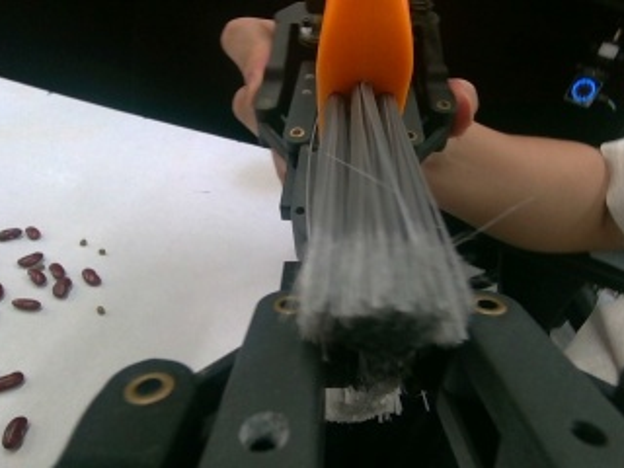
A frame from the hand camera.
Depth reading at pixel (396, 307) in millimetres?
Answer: 63 mm
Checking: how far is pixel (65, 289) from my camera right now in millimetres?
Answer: 274 mm
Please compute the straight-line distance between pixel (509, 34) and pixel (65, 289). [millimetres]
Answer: 874 mm
